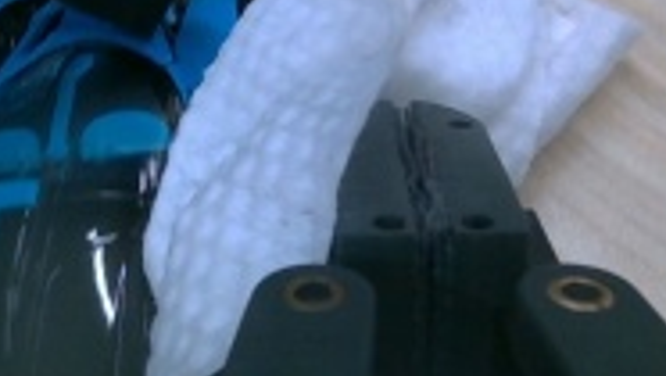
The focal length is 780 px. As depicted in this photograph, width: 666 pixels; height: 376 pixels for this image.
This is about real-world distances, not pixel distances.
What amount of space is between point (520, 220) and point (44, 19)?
0.309ft

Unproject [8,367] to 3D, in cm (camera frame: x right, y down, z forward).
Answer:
(-3.6, 2.0, 8.7)

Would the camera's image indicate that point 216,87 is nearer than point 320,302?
No

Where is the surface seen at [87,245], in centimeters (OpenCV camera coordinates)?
(-2.9, 0.7, 9.4)

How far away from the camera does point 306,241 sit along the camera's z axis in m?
0.078

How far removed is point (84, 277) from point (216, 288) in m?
0.022

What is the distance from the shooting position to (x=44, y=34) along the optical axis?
0.126 m

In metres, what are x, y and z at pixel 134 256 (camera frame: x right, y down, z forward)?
(-0.023, 0.008, 0.093)

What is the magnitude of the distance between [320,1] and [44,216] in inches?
1.69

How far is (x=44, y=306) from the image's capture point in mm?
90

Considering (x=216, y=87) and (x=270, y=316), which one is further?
(x=216, y=87)

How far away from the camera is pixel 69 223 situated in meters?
0.095

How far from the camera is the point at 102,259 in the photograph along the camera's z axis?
93 mm

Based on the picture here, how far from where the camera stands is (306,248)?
0.078 m

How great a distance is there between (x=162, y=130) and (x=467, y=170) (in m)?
0.050

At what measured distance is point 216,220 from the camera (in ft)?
0.266

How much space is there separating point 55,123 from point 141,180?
0.087 ft

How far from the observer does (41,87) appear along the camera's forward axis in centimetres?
11.9

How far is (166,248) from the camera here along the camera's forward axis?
0.085 meters

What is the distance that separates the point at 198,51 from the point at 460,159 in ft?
0.167
